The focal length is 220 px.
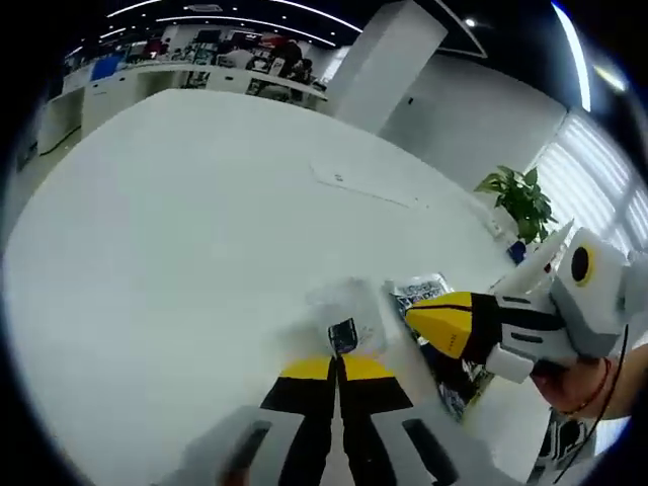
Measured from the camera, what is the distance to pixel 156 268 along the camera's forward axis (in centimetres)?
11.1

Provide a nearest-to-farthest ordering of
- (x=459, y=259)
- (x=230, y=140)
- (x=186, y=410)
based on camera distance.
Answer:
1. (x=186, y=410)
2. (x=230, y=140)
3. (x=459, y=259)

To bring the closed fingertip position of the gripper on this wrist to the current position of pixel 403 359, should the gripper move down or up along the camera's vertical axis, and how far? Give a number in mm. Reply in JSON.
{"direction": "down", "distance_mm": 34}

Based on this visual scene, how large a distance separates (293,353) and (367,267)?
4.54 inches

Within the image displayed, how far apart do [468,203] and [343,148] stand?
77.4cm

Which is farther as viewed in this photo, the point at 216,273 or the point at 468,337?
the point at 216,273

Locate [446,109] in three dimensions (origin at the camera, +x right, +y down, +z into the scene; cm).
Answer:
(153.6, -199.3, 209.9)

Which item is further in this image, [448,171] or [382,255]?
[448,171]

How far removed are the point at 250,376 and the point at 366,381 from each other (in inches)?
2.62

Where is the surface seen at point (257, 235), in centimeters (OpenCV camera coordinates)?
(-6.4, -1.8, 17.4)

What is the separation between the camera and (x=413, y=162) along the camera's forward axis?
31.90 inches

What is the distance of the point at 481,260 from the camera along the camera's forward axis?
412mm

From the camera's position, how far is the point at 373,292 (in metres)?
0.19

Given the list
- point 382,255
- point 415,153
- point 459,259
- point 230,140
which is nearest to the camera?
point 382,255

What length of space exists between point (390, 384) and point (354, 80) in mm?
2684

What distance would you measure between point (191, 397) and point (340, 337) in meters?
0.11

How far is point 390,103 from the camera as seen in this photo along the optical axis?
2135mm

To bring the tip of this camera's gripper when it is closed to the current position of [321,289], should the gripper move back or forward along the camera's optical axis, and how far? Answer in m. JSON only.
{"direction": "forward", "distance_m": 0.043}

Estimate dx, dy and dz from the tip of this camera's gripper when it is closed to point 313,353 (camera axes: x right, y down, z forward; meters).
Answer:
(-0.010, 0.012, 0.004)

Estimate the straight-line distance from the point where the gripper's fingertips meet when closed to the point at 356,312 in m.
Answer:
0.05

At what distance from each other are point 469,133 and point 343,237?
9.145 ft

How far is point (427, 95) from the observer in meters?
2.28

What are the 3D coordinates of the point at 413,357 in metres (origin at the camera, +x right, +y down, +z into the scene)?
(0.069, 0.087, 0.160)

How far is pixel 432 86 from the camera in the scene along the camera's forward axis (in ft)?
7.16

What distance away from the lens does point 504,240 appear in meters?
0.68

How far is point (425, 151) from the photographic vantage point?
2.45 m

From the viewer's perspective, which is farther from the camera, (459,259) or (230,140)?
(459,259)
